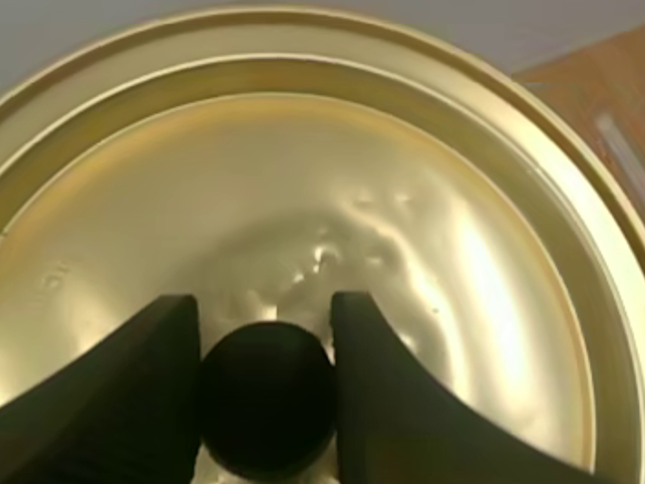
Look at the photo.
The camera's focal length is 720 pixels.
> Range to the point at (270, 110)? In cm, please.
The point at (270, 110) sits about 16.4 centimetres away.
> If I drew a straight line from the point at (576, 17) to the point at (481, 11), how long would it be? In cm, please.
approx 9.4 centimetres
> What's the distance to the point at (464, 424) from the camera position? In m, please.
0.075 metres or so.
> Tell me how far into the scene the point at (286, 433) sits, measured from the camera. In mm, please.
The point at (286, 433) sits about 120 millimetres away.
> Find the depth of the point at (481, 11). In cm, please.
Roughly 42.8 centimetres from the viewpoint.
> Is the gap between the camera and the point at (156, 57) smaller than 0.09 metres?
nope
